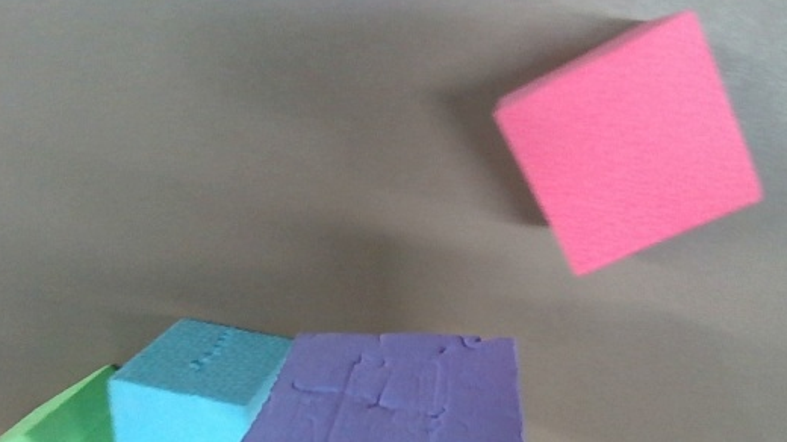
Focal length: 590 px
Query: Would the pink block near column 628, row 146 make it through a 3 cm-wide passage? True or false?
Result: false
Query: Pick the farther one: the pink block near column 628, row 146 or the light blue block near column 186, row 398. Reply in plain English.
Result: The light blue block, I'd say.
